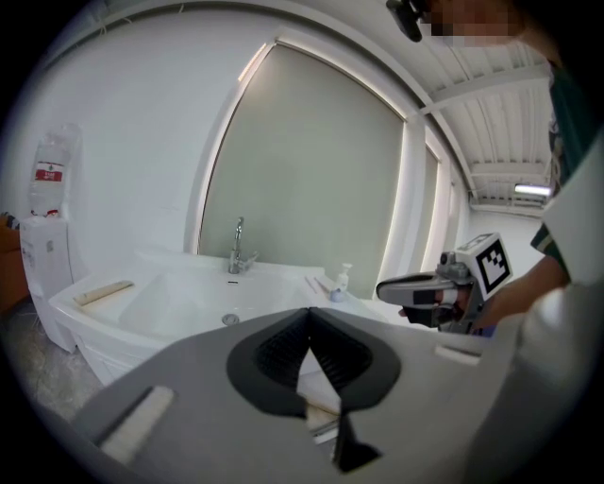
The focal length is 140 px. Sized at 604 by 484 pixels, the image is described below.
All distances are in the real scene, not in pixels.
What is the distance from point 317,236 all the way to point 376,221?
1.956 feet

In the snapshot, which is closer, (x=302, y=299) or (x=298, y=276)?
(x=302, y=299)

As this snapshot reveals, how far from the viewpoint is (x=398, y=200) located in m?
1.239

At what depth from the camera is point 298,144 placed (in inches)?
31.79

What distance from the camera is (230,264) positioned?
58.3 centimetres

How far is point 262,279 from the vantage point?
63.3 centimetres

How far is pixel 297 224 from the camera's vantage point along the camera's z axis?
0.901 meters

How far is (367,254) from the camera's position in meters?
1.197

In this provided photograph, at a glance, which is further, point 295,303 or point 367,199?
point 367,199

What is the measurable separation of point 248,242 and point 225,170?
43.2 centimetres

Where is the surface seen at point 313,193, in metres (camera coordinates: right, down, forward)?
(0.060, -0.318, 0.906)

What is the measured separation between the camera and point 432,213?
5.284 ft

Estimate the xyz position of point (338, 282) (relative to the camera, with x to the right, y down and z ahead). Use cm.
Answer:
(13.9, 16.8, 56.8)

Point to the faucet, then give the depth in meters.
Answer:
[238, 249], 0.589 meters

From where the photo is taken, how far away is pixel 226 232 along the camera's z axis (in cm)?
74.6

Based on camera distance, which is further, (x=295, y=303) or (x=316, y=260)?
(x=316, y=260)

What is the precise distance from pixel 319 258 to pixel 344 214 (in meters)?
0.381

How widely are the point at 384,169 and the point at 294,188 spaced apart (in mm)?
902
